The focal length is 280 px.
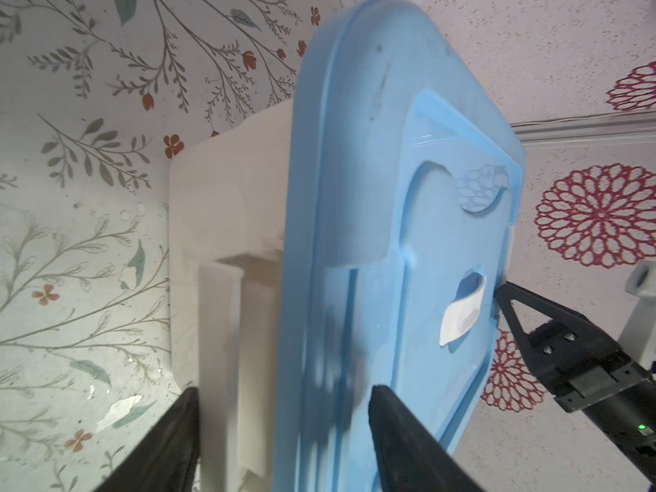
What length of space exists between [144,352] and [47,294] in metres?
0.079

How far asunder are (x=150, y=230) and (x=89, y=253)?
0.041 metres

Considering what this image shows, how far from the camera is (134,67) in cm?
17.0

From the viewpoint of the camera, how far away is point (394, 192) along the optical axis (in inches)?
3.60

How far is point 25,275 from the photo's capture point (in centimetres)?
14.0

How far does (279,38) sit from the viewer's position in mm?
262

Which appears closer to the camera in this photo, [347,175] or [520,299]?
[347,175]

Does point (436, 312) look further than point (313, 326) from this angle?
Yes

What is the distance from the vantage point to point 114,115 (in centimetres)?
16.5

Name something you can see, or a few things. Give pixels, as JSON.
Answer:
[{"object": "white latch", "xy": [218, 340]}]

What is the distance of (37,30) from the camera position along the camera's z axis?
130mm

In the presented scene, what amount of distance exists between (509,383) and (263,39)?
0.811 metres

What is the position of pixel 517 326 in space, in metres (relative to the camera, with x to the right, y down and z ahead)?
(0.189, 0.077, 0.313)

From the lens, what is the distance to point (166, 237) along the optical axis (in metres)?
0.203

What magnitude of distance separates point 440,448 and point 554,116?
33.33 inches

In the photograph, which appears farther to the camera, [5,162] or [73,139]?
[73,139]

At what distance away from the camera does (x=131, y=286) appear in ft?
0.616

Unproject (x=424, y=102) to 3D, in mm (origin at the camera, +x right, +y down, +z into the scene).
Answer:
(32, -46, 99)
